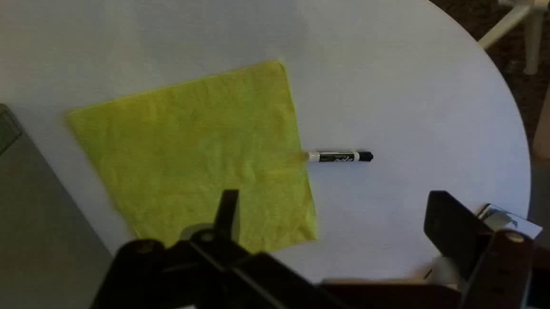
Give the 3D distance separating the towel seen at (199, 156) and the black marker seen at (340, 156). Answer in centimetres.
23.8 cm

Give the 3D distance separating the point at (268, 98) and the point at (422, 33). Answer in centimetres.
25.6 cm

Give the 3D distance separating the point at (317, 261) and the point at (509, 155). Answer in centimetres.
42.9 cm

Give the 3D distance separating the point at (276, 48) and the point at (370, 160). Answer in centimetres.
26.5 cm

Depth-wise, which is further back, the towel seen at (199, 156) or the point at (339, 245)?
The point at (339, 245)

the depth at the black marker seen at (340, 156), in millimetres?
604 mm

